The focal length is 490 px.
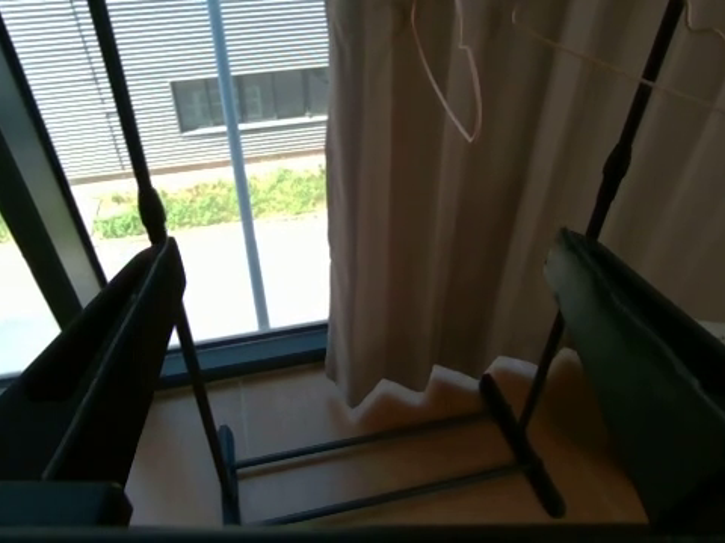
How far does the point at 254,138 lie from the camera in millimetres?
1177

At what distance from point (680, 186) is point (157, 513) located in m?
1.546

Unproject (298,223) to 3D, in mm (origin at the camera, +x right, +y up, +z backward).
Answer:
(-180, 132, -1369)

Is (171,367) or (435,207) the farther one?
(171,367)

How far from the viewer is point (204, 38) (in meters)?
1.006

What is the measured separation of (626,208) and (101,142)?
130.3 cm

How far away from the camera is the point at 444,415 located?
4.910 feet

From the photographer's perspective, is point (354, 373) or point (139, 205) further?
point (354, 373)

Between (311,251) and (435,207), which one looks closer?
(435,207)

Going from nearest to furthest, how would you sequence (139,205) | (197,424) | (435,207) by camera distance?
(139,205)
(435,207)
(197,424)

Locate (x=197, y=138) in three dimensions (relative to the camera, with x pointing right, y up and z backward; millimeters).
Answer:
(-390, 316, -1138)

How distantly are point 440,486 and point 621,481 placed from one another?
0.489 m

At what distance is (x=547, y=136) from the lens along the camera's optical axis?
40.72 inches

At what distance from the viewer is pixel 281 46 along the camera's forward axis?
105.8 centimetres

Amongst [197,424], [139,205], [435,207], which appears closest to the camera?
[139,205]

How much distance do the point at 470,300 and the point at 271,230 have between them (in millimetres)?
585

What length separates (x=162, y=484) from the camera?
4.254ft

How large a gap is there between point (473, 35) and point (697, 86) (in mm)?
570

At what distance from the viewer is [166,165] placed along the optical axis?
1.158 meters

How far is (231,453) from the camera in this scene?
4.432 ft

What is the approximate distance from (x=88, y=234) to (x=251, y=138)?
1.609ft

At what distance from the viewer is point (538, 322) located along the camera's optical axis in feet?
4.841

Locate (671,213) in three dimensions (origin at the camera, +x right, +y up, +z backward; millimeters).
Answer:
(780, 147, -1286)
